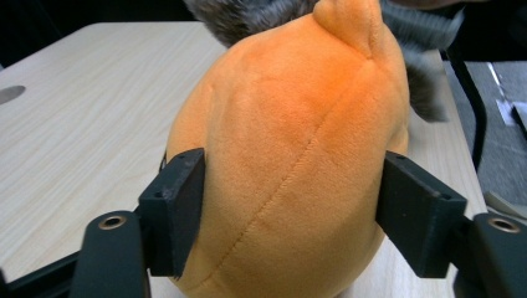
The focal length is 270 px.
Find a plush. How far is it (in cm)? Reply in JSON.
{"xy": [292, 163], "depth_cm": 7.6}
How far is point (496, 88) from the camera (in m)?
1.22
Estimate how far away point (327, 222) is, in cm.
7.8
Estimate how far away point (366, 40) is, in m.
0.08
